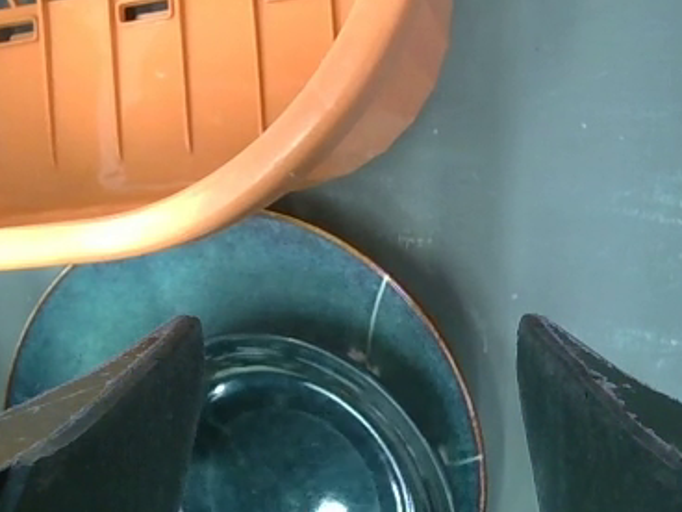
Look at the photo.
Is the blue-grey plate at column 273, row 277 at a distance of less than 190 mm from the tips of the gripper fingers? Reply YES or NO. YES
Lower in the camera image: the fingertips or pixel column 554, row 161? The fingertips are lower in the camera image.
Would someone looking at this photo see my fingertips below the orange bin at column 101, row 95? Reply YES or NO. YES.
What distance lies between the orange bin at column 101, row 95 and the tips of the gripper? 0.207 m away.
